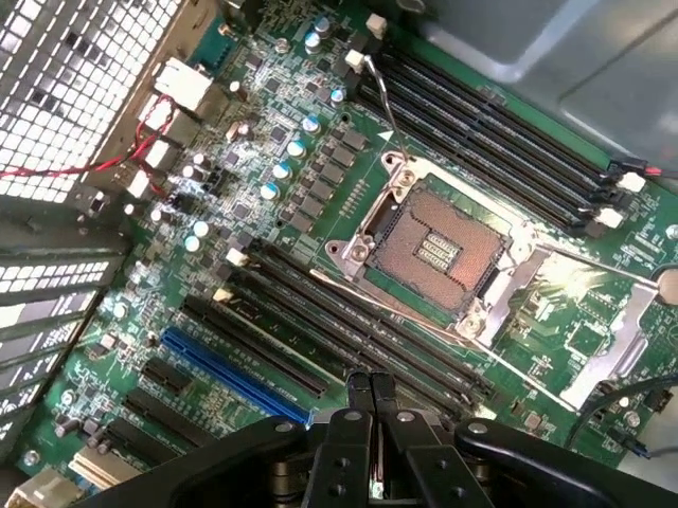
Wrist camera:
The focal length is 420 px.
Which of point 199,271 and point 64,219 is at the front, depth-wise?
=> Point 64,219
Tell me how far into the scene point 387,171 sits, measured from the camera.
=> 222 mm
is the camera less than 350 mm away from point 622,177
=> Yes
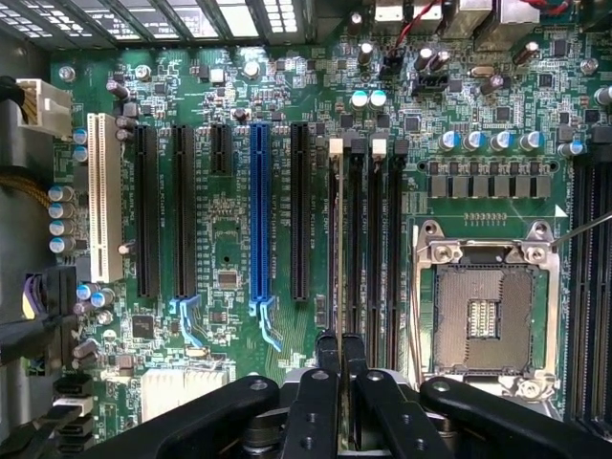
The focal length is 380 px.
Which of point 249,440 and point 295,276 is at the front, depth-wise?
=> Point 249,440
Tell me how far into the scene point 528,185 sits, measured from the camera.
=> 185 mm
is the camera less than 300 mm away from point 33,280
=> Yes
